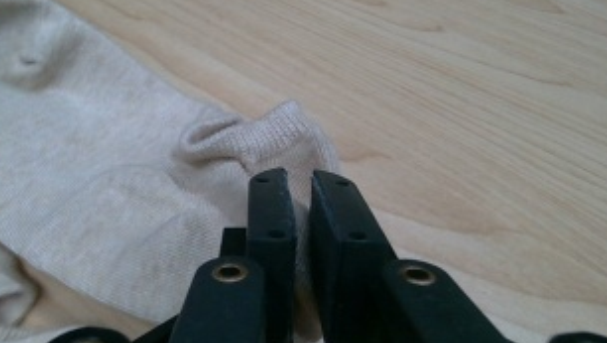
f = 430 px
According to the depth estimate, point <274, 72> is 19.5 cm from the camera.
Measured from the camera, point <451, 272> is 14.6 cm away.
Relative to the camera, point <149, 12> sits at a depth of 21.1 cm.
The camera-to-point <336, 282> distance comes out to 7.5 cm.
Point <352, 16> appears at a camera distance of 22.9 cm.
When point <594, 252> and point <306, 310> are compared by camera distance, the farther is point <594, 252>.
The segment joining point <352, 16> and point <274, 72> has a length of 6.2 cm.
